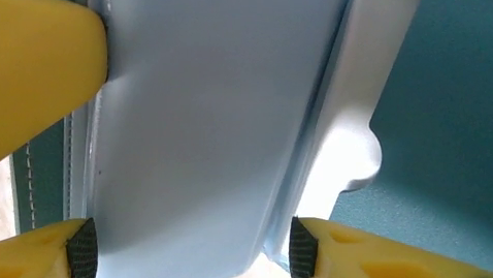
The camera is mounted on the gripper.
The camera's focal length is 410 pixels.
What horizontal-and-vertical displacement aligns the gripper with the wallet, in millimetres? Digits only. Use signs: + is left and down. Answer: [-25, -31]
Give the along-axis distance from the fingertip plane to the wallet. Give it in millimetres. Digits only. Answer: 21
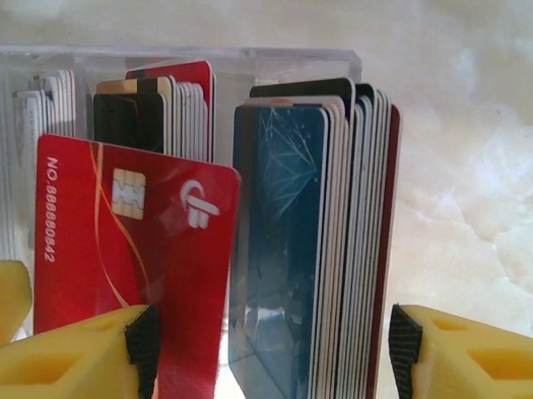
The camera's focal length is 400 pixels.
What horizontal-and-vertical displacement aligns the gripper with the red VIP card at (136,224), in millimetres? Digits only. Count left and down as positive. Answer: [32, -23]
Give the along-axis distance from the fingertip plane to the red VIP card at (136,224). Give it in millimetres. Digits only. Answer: 8
